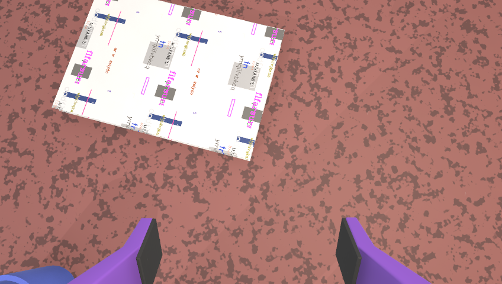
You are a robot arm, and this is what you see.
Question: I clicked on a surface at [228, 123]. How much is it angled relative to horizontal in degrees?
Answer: about 0 degrees

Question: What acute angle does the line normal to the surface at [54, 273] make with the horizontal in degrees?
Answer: about 5 degrees

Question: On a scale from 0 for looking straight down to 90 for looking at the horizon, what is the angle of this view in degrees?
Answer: about 10 degrees

